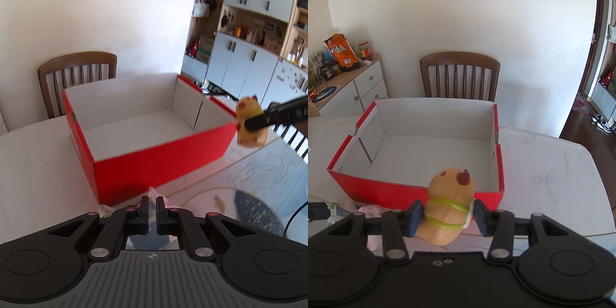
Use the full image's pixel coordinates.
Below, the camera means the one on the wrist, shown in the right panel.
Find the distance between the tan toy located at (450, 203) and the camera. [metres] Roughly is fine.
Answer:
0.13 m
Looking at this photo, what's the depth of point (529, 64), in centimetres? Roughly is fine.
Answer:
88 cm
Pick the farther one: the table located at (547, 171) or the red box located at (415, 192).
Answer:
the table
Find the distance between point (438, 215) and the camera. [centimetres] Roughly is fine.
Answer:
13 cm
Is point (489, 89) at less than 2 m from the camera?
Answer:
yes
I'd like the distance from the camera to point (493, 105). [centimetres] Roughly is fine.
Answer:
35 cm
